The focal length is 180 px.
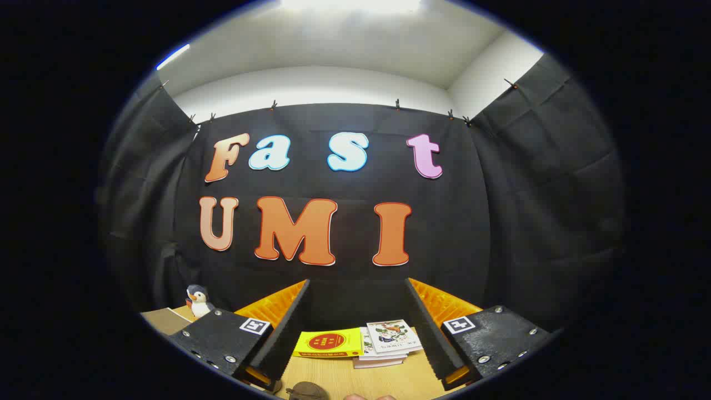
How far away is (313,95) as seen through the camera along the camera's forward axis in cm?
138.8

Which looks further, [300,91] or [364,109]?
[300,91]

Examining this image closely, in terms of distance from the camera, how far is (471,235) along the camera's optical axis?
0.834 m

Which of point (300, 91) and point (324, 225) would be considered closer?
point (324, 225)

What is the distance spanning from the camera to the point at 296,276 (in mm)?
719

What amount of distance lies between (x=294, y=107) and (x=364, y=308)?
1420 mm

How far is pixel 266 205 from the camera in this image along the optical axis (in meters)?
0.796

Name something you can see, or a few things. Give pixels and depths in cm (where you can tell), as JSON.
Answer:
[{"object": "brown cardboard sheet", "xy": [161, 319]}, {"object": "wooden table", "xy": [344, 378]}, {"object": "small penguin plush", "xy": [199, 300]}, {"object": "yellow book", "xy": [328, 342], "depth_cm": 43.1}]

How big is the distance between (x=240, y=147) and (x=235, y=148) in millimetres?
42

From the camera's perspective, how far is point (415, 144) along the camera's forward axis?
952 mm

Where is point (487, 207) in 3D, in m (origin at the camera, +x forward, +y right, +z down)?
(0.880, 0.728, 0.001)

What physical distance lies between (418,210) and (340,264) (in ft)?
1.517

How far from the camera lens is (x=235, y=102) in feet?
4.086

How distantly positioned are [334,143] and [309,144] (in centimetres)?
14.1

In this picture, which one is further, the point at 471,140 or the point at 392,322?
the point at 471,140

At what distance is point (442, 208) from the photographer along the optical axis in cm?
86.3

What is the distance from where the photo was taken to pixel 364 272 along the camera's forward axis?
74.9 centimetres

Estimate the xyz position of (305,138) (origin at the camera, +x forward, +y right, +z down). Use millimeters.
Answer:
(925, -315, -447)
